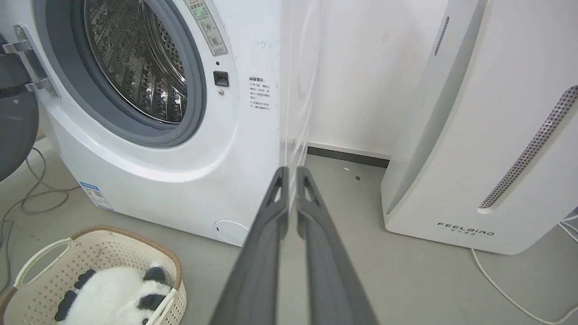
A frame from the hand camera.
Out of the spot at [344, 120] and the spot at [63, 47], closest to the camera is the spot at [63, 47].
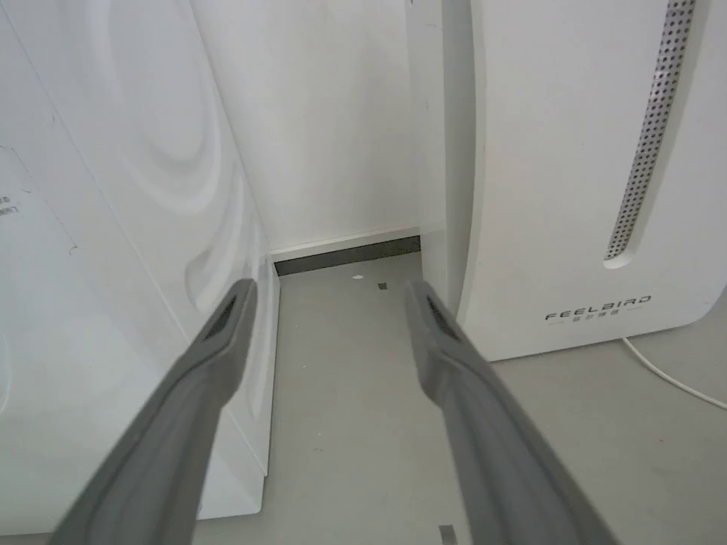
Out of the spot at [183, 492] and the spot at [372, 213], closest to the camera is the spot at [183, 492].
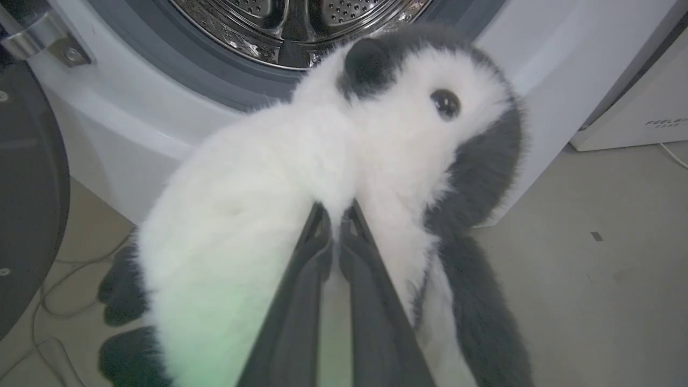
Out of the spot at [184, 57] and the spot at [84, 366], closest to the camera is the spot at [184, 57].
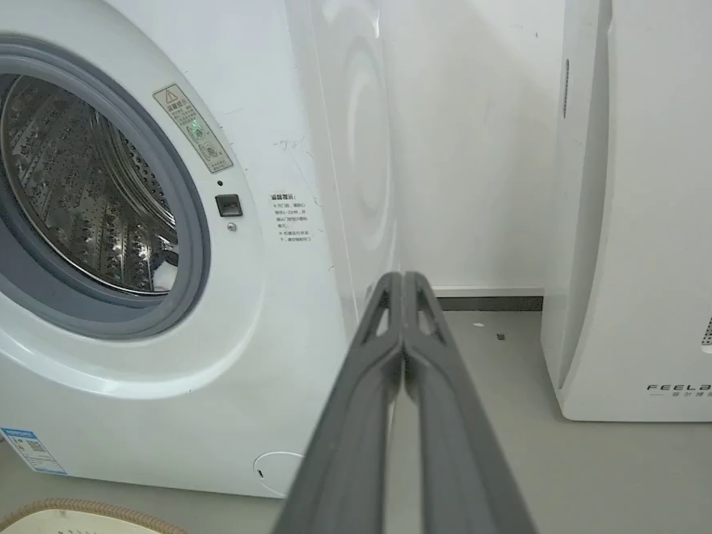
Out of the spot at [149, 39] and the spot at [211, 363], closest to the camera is the spot at [149, 39].
